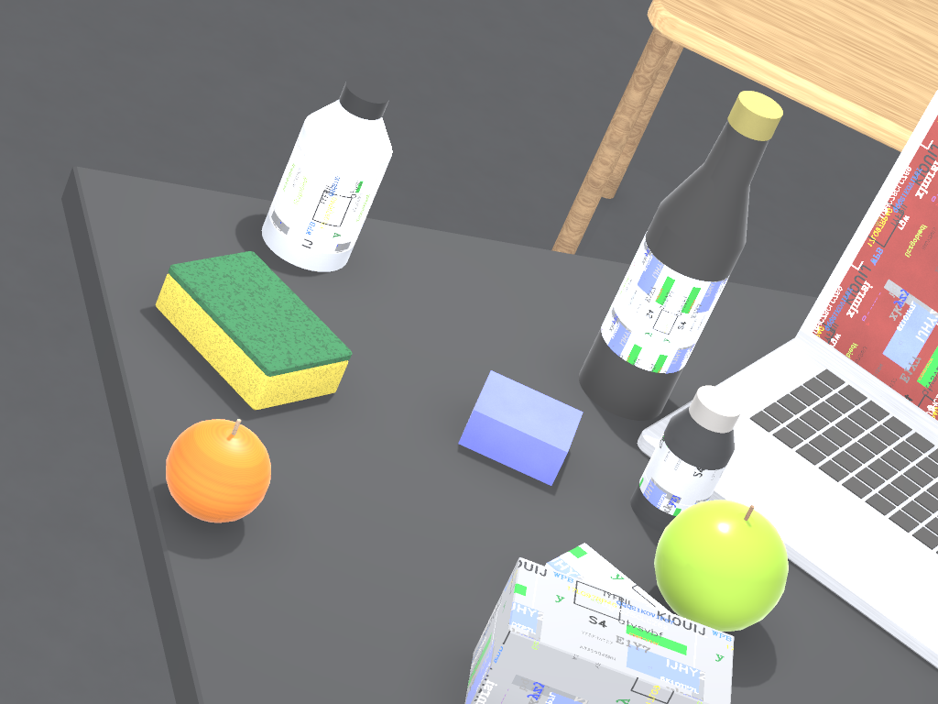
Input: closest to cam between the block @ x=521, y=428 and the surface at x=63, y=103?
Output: The block @ x=521, y=428
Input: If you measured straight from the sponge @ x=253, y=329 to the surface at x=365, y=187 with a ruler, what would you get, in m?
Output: 0.16 meters
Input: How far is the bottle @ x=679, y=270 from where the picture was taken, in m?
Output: 2.02 meters
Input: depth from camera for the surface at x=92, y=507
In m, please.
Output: 3.38 meters
